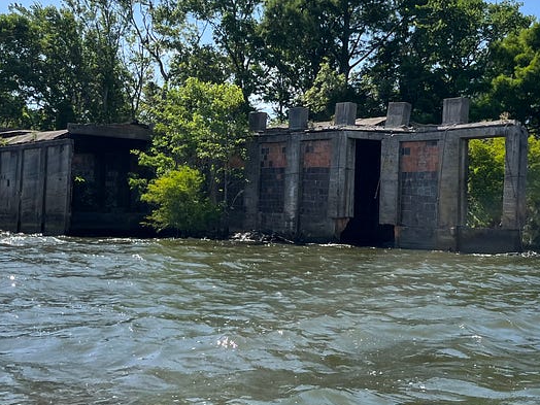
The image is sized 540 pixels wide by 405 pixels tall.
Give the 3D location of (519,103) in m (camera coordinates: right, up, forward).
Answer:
(12.66, 5.01, 35.45)

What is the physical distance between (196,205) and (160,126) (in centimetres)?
360

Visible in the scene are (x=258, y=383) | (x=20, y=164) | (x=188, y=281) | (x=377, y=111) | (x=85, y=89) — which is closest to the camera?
(x=258, y=383)

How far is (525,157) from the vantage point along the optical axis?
2333 cm

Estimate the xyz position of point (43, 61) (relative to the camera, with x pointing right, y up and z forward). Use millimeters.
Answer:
(-14314, 9048, 47367)

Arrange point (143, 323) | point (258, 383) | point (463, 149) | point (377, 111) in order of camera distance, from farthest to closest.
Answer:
point (377, 111) → point (463, 149) → point (143, 323) → point (258, 383)

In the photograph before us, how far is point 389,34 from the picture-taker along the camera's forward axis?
141 feet

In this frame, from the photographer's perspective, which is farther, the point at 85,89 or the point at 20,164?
the point at 85,89

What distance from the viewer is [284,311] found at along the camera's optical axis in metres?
10.0

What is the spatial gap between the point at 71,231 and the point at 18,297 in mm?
22002

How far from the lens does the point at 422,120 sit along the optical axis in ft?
128

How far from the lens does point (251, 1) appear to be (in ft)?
150

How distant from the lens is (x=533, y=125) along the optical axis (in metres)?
36.2

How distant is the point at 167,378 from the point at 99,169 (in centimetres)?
3341

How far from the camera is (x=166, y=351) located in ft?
24.2

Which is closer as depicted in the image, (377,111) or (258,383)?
(258,383)

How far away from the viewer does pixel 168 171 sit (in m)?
29.2

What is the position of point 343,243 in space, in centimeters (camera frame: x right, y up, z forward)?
(281, -155, 2740)

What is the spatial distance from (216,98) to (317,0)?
16.4 metres

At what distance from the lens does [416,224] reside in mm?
25873

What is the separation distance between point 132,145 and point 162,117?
7305mm

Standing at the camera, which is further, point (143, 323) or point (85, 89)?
point (85, 89)

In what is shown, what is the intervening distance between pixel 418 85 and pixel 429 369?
3472 centimetres
